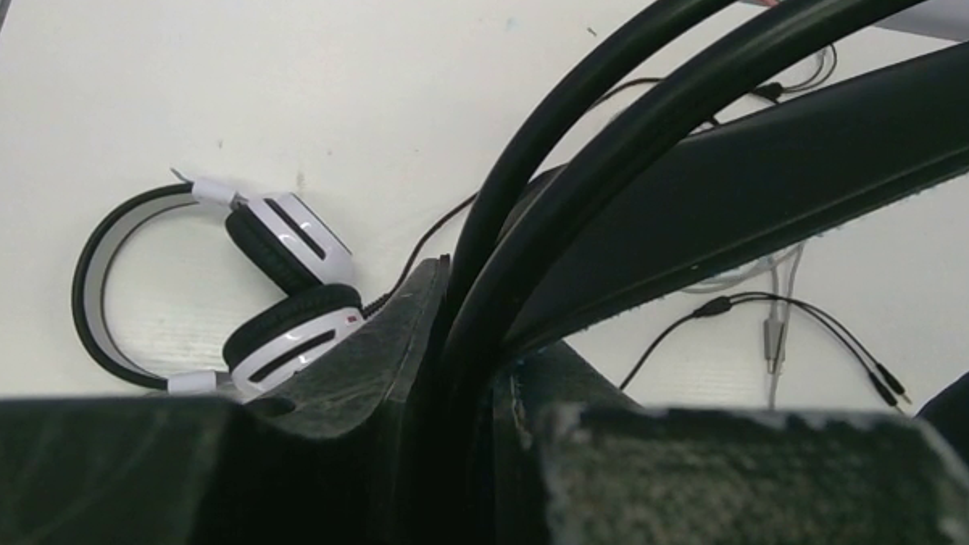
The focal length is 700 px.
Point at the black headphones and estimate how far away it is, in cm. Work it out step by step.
Location: (281, 236)
Opposite edges: (73, 284), (355, 290)
Size in pixels = sqrt((355 - 73)^2 + (290 - 284)^2) = 282 px
Actual size: about 20.6 cm
Distance from the camera = focal length * actual size / size in pixels = 700 * 20.6 / 282 = 51.1 cm
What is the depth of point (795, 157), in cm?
8.9
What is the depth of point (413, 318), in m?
0.11
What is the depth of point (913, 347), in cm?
66.3
